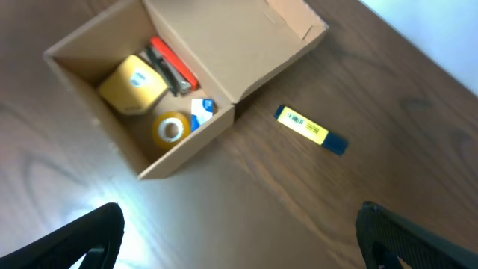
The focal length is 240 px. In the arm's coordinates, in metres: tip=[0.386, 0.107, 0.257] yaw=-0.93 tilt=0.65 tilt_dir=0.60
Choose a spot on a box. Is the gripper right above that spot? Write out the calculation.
Box: at (237, 39)
Where the gripper would land: (230, 196)
Gap right in the picture ≈ 0.005 m
Gap up in the picture ≈ 0.191 m
Picture right, in the arm's axes = (cos(yaw), sin(yaw)) = (cos(-0.93), sin(-0.93)) = (0.598, -0.802)
Picture up, in the arm's axes = (-sin(yaw), cos(yaw)) = (0.802, 0.598)
Move = gap right × picture right + gap up × picture up = 0.005 × (0.598, -0.802) + 0.191 × (0.802, 0.598) = (0.156, 0.110) m
Target = tip + move = (0.386, 0.107) + (0.156, 0.110) = (0.542, 0.217) m
Length of the move = √(0.156² + 0.110²) = 0.191 m
Lined up (within 0.02 m)? 0.191 ≥ 0.02, so no
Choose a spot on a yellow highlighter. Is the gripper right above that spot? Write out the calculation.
Yellow highlighter: at (289, 118)
Where the gripper would land: (230, 196)
Gap right in the picture ≈ 0.085 m
Gap up in the picture ≈ 0.115 m
Picture right, in the arm's axes = (cos(yaw), sin(yaw)) = (cos(-0.93), sin(-0.93)) = (0.598, -0.802)
Picture up, in the arm's axes = (-sin(yaw), cos(yaw)) = (0.802, 0.598)
Move = gap right × picture right + gap up × picture up = 0.085 × (0.598, -0.802) + 0.115 × (0.802, 0.598) = (0.143, 0.001) m
Target = tip + move = (0.386, 0.107) + (0.143, 0.001) = (0.529, 0.108) m
Length of the move = √(0.143² + 0.001²) = 0.143 m
Lined up (within 0.02 m)? 0.143 ≥ 0.02, so no
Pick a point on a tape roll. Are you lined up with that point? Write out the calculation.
Tape roll: at (173, 119)
Where the gripper would land: (230, 196)
Gap right in the picture ≈ -0.085 m
Gap up in the picture ≈ 0.110 m
Picture right, in the arm's axes = (cos(yaw), sin(yaw)) = (cos(-0.93), sin(-0.93)) = (0.598, -0.802)
Picture up, in the arm's axes = (-sin(yaw), cos(yaw)) = (0.802, 0.598)
Move = gap right × picture right + gap up × picture up = -0.085 × (0.598, -0.802) + 0.110 × (0.802, 0.598) = (0.037, 0.134) m
Target = tip + move = (0.386, 0.107) + (0.037, 0.134) = (0.423, 0.241) m
Length of the move = √(0.037² + 0.134²) = 0.139 m
Lined up (within 0.02 m)? 0.139 ≥ 0.02, so no
